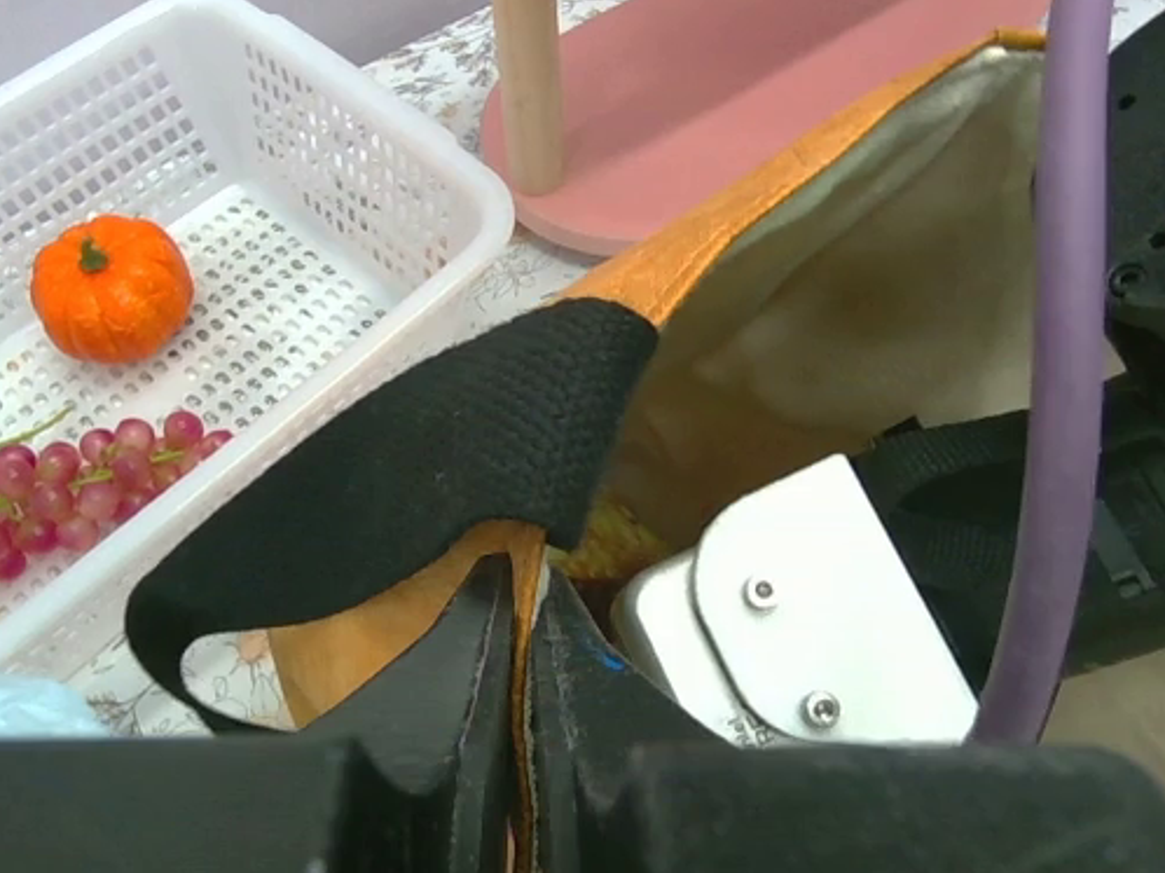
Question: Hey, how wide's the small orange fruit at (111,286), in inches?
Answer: 3.1 inches

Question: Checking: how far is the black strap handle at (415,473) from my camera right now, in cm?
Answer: 13.2 centimetres

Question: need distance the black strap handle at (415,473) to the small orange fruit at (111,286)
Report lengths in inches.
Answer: 15.3 inches

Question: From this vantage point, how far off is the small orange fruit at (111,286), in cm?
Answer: 45.6 centimetres

